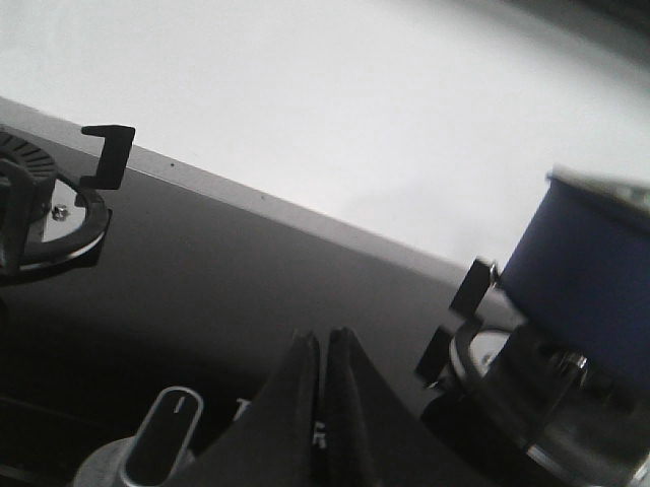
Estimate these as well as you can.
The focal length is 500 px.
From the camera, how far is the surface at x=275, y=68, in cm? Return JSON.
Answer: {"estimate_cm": 52.6}
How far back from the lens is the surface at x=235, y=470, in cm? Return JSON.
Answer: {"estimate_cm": 6.3}
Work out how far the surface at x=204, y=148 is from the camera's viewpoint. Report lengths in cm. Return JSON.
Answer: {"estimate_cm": 55.1}
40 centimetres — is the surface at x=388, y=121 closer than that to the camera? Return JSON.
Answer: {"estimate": false}
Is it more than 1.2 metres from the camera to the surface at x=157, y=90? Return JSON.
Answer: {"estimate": false}
